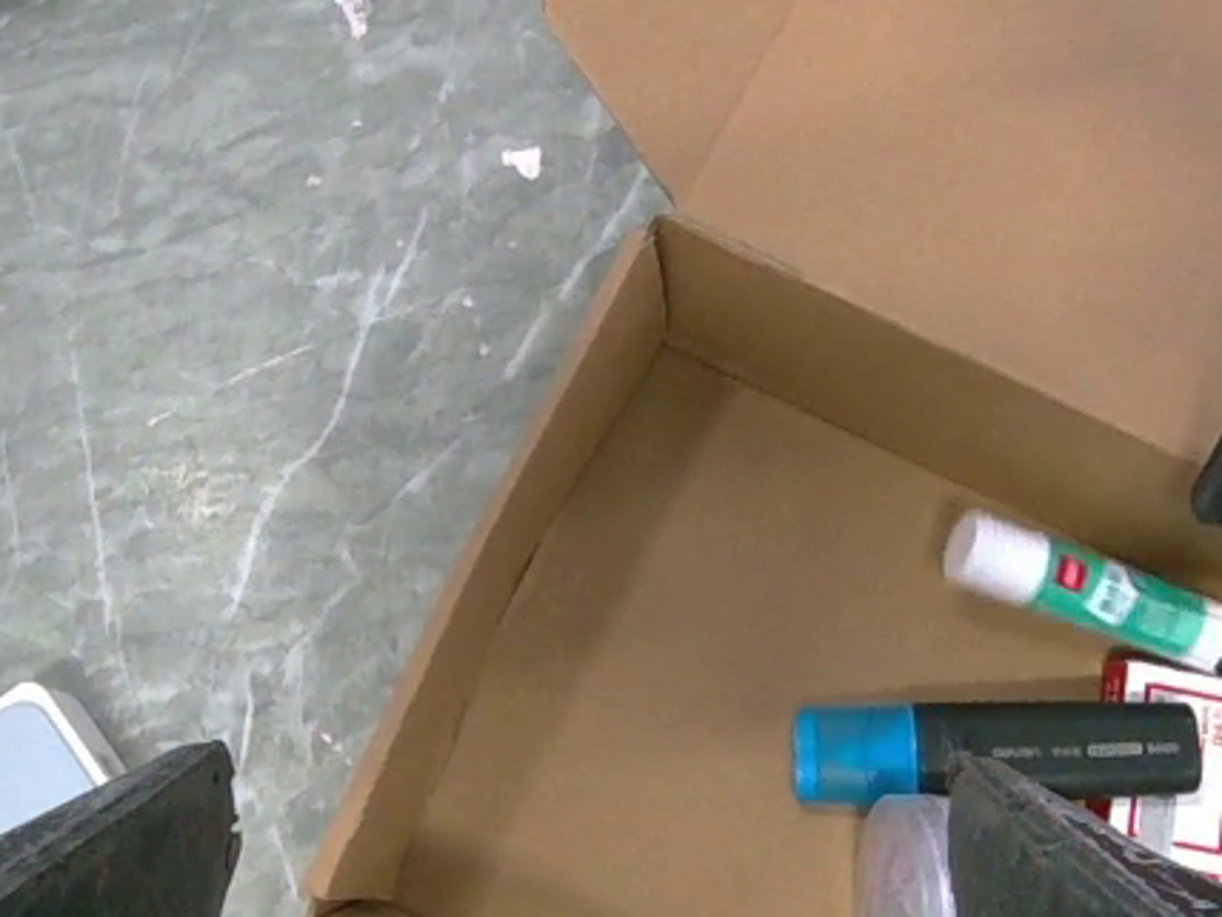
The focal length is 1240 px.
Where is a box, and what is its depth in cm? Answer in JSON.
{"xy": [980, 135], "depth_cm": 32.6}
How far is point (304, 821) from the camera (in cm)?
33.5
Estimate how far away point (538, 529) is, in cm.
33.9
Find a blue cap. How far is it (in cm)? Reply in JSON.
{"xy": [855, 744], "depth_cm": 32.6}
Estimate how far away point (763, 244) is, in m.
0.308
